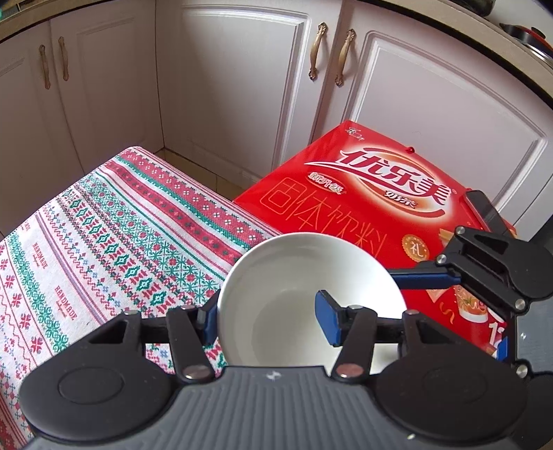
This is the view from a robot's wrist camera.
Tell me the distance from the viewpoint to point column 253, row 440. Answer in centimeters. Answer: 3.6 cm
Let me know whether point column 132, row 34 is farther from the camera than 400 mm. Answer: Yes
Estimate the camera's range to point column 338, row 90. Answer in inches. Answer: 21.1 in
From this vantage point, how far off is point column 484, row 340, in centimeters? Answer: 20.6 cm
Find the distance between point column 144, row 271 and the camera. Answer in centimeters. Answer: 19.7 cm
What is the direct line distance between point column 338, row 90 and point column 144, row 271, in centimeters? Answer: 55.1 cm
